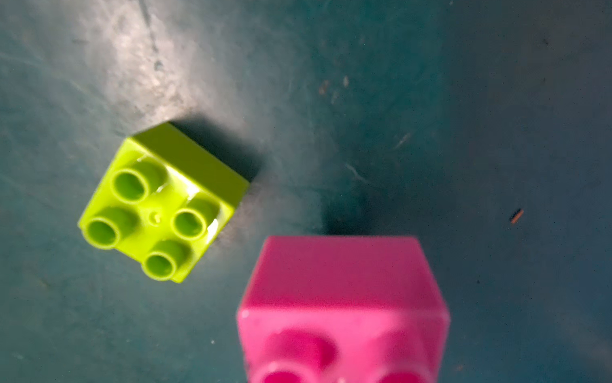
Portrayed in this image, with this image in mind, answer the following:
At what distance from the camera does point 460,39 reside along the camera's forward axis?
8.0 cm

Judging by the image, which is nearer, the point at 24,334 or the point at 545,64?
the point at 545,64

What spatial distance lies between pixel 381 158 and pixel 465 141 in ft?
0.10

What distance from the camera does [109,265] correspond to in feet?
0.36

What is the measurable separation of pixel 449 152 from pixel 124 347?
0.15m

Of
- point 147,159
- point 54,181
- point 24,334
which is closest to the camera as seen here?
point 147,159

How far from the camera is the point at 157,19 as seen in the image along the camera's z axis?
0.266 ft

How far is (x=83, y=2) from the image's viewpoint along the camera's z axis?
3.18 inches

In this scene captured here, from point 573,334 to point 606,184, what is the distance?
0.08 meters

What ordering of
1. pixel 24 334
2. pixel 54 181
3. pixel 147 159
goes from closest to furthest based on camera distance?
pixel 147 159 < pixel 54 181 < pixel 24 334

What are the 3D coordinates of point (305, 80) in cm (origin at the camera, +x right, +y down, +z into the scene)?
(0.0, -3.2, 8.5)

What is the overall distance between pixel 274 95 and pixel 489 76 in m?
0.07

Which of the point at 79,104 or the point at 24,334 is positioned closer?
the point at 79,104

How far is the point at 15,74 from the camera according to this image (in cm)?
8.8

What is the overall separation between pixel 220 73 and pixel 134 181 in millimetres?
37

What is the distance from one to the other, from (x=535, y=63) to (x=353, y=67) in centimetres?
5.8

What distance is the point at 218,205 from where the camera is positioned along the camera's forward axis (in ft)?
0.26

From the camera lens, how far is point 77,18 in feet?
0.27

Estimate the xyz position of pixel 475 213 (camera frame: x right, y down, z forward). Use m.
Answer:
(0.066, 0.008, 0.099)

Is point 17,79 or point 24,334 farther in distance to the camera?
point 24,334

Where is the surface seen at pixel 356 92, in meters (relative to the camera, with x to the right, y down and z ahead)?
(0.017, -0.029, 0.086)

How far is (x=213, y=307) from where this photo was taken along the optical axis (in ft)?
0.38

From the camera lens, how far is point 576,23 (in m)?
0.08
